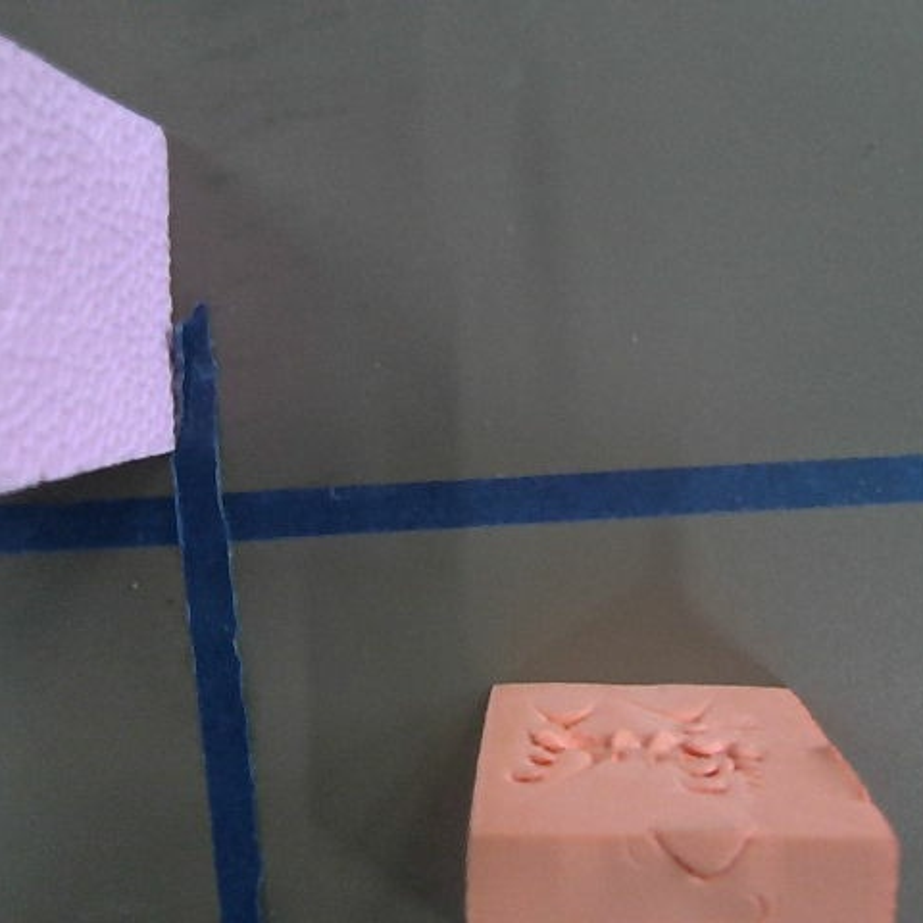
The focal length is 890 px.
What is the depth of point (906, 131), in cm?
17.3
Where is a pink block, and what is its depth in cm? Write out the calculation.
Pixel: (66, 172)
Edge pixels: (69, 77), (69, 475)
Size in pixels = 475 − 77 = 398 px
Actual size ≈ 5.8 cm
Distance = focal length × actual size / size in pixels = 890 × 5.8 / 398 = 13.0 cm
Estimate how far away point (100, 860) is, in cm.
18.3
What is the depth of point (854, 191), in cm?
17.4
